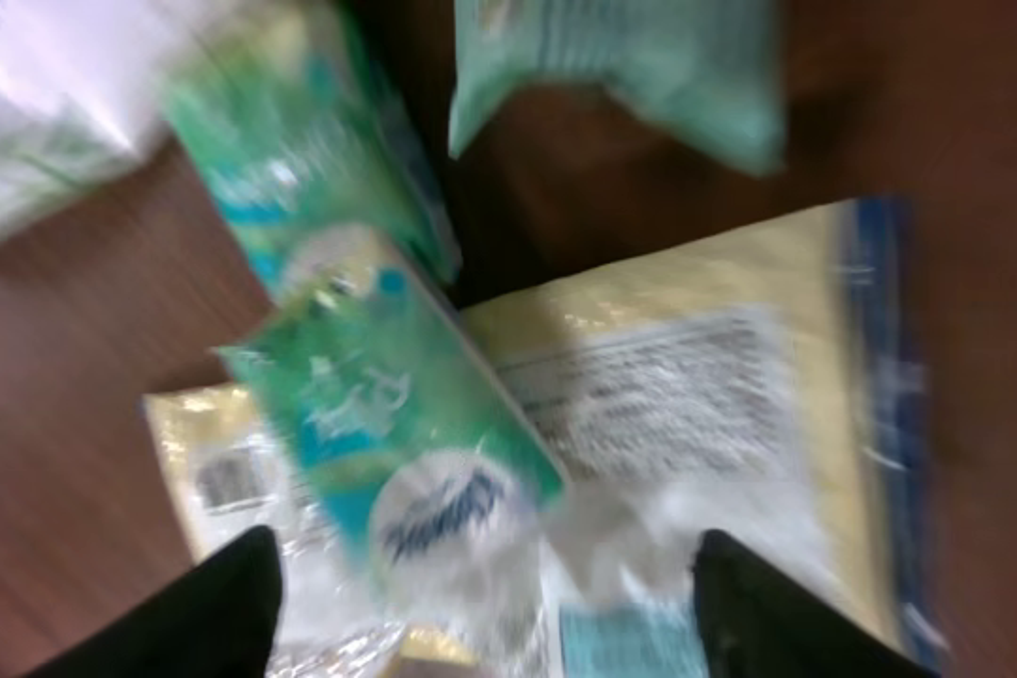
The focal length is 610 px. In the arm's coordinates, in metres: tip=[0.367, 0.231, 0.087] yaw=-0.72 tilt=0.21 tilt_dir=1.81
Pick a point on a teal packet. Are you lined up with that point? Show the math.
Teal packet: pixel (283, 102)
Going straight down, the gripper lands at: (526, 410)
Gap right in the image ≈ -0.058 m
Gap up in the image ≈ 0.071 m
Image right, in the arm's axes = (cos(yaw), sin(yaw)) = (cos(-0.72), sin(-0.72)) = (0.752, -0.659)
Image up, in the arm's axes = (-sin(yaw), cos(yaw)) = (0.659, 0.752)
Move = gap right × image right + gap up × image up = -0.058 × (0.752, -0.659) + 0.071 × (0.659, 0.752) = (0.003, 0.092) m
Target = tip + move = (0.367, 0.231) + (0.003, 0.092) = (0.370, 0.323) m
Length of the move = √(0.003² + 0.092²) = 0.092 m
Lined up (within 0.02 m)? 0.092 ≥ 0.02, so no
